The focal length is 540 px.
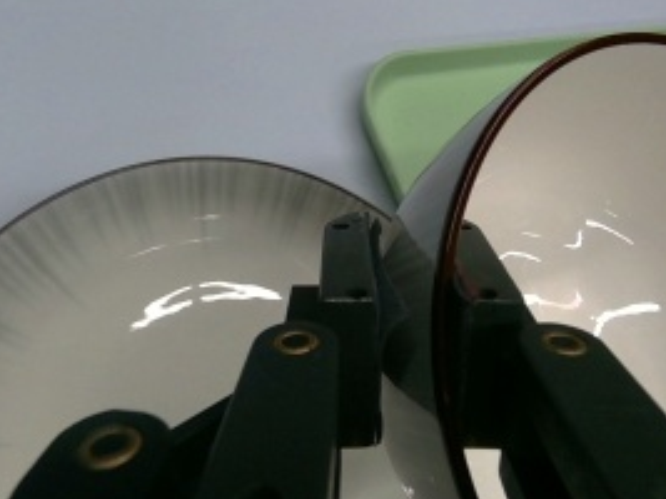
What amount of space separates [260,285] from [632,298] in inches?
6.18

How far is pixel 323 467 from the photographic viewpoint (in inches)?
2.18

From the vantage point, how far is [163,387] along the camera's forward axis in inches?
9.37

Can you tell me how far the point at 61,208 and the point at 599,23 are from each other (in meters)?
0.39

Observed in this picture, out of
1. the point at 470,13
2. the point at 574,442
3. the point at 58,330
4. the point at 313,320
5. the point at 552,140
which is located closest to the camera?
the point at 574,442

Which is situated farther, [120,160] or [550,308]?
[120,160]

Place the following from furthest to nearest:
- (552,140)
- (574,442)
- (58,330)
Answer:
(58,330) → (552,140) → (574,442)

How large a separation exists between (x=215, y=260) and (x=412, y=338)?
0.584 ft

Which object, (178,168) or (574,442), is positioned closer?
(574,442)

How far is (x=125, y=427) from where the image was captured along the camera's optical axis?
65 millimetres

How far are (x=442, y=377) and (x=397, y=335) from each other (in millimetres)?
14

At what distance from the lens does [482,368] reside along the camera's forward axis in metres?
0.08

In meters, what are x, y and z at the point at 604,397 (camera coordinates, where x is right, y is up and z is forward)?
(0.033, -0.018, 0.064)

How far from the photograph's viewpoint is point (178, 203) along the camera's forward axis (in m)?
0.25

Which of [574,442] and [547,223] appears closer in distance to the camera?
[574,442]

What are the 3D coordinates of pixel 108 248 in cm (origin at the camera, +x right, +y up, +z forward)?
(-9.9, 0.1, 24.0)

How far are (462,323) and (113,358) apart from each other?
0.641ft

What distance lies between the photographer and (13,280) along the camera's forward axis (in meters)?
0.23

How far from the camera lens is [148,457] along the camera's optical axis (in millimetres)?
60

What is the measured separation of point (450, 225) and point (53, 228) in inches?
7.70

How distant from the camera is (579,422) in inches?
2.40

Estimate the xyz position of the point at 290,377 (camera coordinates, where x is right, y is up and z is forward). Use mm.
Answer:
(-5, -16, 69)

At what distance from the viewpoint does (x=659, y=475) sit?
2.11 inches
